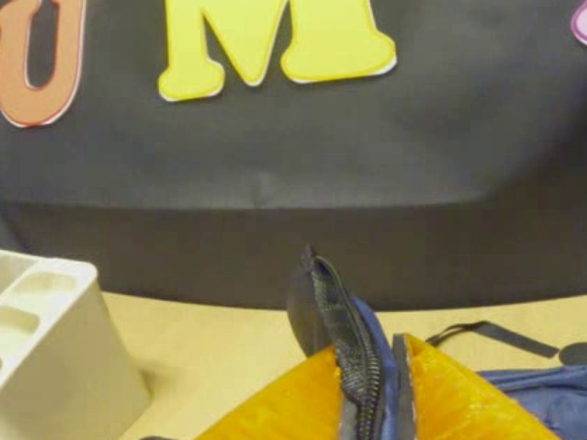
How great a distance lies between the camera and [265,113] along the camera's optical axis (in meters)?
0.577

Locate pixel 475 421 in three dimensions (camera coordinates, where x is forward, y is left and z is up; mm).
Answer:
(91, -39, -53)

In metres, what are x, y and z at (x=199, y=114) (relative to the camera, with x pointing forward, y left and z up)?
(0.618, 0.134, 0.162)

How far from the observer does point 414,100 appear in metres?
0.496

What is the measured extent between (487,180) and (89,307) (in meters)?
0.446

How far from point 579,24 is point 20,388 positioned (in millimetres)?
649

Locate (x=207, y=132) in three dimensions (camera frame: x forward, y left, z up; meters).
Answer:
(0.619, 0.120, 0.133)

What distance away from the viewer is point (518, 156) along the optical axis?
470 millimetres

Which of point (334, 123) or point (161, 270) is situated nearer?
point (334, 123)

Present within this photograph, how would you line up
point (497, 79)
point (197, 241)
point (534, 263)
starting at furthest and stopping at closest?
1. point (197, 241)
2. point (534, 263)
3. point (497, 79)

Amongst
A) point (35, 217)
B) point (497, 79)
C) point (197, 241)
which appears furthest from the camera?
point (35, 217)

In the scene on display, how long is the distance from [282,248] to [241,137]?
17.7 cm

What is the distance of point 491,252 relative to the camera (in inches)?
21.30

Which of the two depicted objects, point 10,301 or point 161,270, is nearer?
point 10,301

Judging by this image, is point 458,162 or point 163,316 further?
point 163,316

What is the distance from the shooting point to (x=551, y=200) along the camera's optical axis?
483 mm

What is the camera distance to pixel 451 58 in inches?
18.24

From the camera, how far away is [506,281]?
560mm

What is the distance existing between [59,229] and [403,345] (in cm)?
82.5

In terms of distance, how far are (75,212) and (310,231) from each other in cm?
44.9

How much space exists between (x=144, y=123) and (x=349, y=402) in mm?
639

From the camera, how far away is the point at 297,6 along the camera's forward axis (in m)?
0.519

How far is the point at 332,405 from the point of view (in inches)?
4.20
